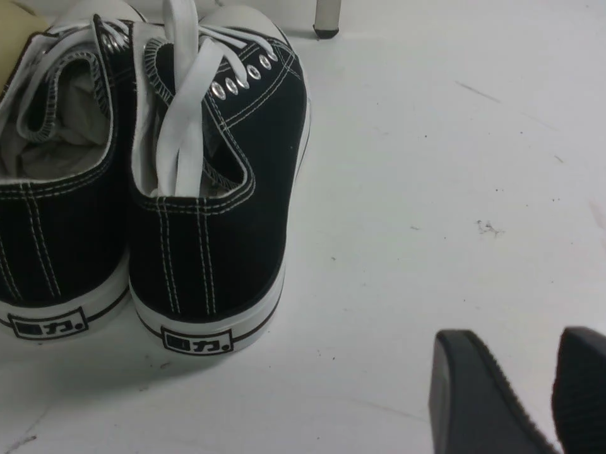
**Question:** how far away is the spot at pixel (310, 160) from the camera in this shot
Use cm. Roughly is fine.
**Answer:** About 37 centimetres.

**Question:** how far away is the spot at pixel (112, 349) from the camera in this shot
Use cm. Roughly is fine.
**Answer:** About 26 centimetres.

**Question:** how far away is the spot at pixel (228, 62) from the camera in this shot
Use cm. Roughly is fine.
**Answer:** About 24 centimetres.

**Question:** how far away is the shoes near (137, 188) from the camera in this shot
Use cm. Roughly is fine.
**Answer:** About 20 centimetres.

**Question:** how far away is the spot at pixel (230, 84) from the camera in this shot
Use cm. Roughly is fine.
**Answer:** About 24 centimetres.

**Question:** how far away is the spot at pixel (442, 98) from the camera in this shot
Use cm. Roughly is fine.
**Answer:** About 43 centimetres.

